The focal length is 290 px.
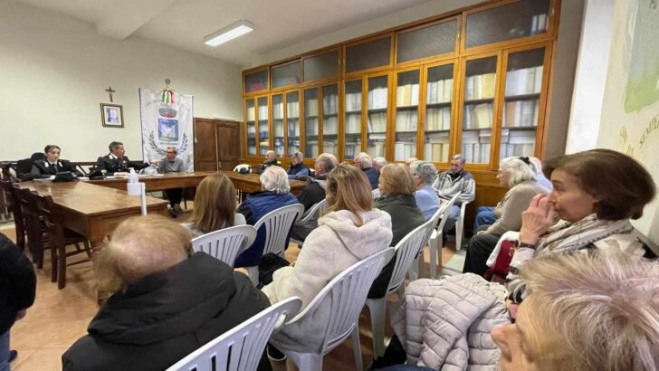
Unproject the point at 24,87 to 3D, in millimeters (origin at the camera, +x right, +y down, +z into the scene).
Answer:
(-4474, -1443, 4188)

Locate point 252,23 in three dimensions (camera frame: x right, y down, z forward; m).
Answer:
(-1.22, -2.54, 4.48)

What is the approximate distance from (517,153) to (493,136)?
330 millimetres

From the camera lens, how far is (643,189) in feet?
2.86

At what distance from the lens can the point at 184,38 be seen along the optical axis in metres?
5.23

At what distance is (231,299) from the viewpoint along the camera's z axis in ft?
2.55

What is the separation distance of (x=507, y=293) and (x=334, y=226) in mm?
652

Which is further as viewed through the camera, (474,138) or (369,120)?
(369,120)

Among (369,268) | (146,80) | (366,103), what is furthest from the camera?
(146,80)

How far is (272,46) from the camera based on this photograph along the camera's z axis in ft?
18.5

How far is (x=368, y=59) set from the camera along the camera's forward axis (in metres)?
4.19

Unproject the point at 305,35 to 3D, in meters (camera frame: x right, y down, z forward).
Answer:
(-0.43, -2.69, 5.11)

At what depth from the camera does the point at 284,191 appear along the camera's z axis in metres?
2.14

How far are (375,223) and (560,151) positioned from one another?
3113 mm

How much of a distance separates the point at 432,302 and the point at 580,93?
9.65 ft

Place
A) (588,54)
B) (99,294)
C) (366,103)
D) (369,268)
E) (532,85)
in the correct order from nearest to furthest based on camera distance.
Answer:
(369,268)
(99,294)
(588,54)
(532,85)
(366,103)

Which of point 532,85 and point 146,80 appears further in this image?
point 146,80

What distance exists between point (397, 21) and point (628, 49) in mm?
3506

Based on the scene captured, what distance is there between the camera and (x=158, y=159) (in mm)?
5555

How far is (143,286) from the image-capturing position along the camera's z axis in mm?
660

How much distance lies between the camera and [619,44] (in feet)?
4.65

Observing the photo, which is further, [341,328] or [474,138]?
[474,138]

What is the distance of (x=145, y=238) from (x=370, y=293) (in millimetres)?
1032
